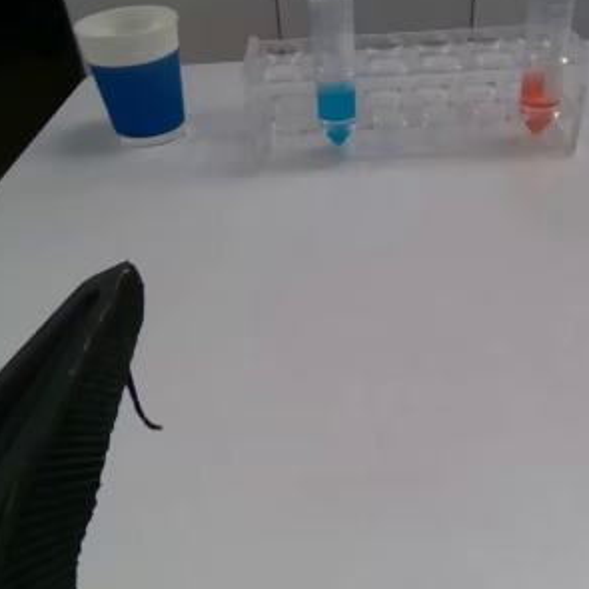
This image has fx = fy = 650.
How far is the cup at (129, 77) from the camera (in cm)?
50.1
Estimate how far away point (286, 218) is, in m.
0.426
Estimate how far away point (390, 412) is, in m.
0.294
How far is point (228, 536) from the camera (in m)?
0.250
